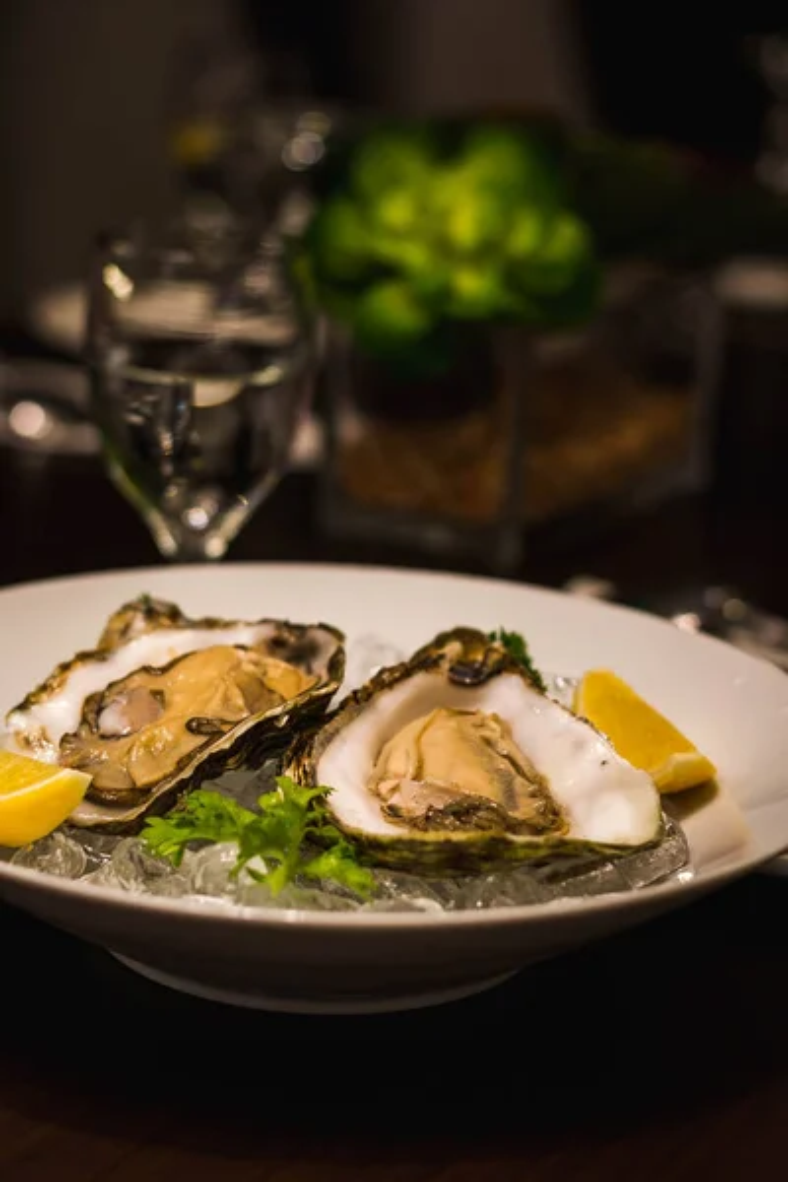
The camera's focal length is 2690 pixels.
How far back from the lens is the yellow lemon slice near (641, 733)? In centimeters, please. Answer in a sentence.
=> Along the camera's viewing axis, the yellow lemon slice near (641, 733) is 75.8 centimeters out.
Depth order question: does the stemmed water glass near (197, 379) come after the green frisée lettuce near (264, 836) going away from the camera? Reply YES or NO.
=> YES
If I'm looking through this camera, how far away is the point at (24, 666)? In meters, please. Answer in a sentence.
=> The z-distance from the camera to the point at (24, 666) is 0.804 meters.
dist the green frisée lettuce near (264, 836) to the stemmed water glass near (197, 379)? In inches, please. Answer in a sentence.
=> The Euclidean distance from the green frisée lettuce near (264, 836) to the stemmed water glass near (197, 379) measures 12.5 inches.
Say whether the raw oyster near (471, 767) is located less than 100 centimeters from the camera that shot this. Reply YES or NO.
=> YES
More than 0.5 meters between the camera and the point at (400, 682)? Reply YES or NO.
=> YES
